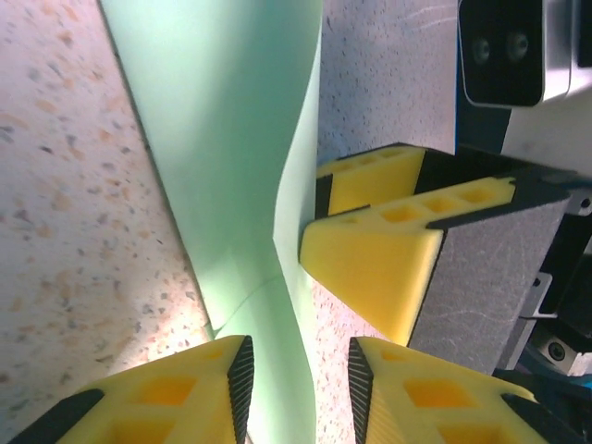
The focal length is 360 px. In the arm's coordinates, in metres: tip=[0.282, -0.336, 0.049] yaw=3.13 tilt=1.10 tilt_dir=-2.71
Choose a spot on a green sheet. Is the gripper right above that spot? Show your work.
Green sheet: at (223, 71)
Going straight down, the gripper lands at: (195, 325)
Gap right in the picture ≈ 0.010 m
Gap up in the picture ≈ 0.079 m
Picture right, in the arm's axes = (cos(yaw), sin(yaw)) = (cos(3.13), sin(3.13)) = (-1.000, 0.012)
Picture up, in the arm's axes = (-sin(yaw), cos(yaw)) = (-0.012, -1.000)
Move = gap right · picture right + gap up · picture up = 0.010 · (-1.000, 0.012) + 0.079 · (-0.012, -1.000) = (-0.011, -0.079) m
Goal = tip + move = (0.282, -0.336) + (-0.011, -0.079) = (0.271, -0.415) m
Length of the move = √((-0.011)² + (-0.079)²) = 0.080 m
Lined up (within 0.02 m)? 0.080 ≥ 0.02, so no
